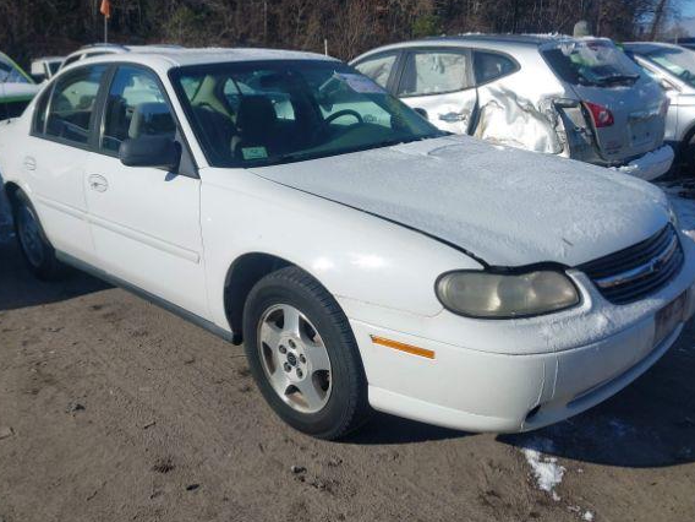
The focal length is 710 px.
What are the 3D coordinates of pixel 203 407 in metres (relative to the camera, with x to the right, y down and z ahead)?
(-0.70, 0.72, 3.48)

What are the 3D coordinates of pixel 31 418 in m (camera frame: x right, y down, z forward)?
(-1.52, 0.76, 3.41)

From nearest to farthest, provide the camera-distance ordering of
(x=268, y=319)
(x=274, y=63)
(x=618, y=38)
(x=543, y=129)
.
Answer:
(x=268, y=319) < (x=274, y=63) < (x=543, y=129) < (x=618, y=38)

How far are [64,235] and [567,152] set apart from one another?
3957mm

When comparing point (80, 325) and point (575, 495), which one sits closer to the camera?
point (575, 495)

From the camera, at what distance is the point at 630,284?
2877 mm

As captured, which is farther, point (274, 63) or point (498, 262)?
point (274, 63)

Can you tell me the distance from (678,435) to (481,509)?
1.07m

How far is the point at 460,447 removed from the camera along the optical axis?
314cm

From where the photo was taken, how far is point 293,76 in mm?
4121

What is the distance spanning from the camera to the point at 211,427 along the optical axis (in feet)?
10.8

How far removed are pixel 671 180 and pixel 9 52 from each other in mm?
17543

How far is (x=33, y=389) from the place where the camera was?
370 centimetres

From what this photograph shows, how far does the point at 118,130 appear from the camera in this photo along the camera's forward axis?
13.3ft

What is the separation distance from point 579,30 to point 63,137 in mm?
5618

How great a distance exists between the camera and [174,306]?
151 inches

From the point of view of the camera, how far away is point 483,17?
2684cm

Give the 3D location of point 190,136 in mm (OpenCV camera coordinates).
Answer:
(-780, -616, 3508)

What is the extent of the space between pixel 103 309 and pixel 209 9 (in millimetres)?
19637

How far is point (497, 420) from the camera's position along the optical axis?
2.62 meters

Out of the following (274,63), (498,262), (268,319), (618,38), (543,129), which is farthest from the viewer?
(618,38)

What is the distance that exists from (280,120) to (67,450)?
6.38 ft

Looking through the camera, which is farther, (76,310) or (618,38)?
(618,38)
